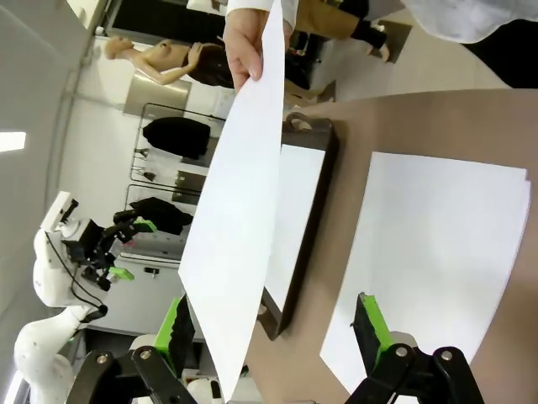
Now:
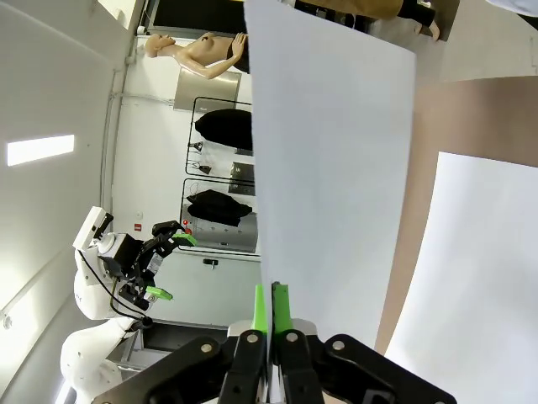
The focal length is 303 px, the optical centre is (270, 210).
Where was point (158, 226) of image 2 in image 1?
[119, 214]
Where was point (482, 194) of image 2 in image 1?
[406, 185]
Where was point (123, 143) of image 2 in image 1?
[71, 145]
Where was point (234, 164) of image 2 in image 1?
[179, 172]
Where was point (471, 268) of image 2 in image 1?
[397, 245]
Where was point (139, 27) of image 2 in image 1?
[98, 27]
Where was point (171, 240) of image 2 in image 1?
[131, 226]
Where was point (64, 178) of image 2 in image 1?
[12, 176]
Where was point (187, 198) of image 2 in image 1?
[130, 204]
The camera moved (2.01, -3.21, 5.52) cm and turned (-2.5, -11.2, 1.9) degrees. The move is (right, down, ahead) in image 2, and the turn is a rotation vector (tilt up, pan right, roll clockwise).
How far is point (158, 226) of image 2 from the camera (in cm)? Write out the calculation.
In image 1: (119, 214)
Lens distortion: too large to triangulate
Depth ≈ 48.9 cm
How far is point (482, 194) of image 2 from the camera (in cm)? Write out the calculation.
In image 1: (406, 185)
Lens distortion: too large to triangulate
Depth ≈ 22.2 cm
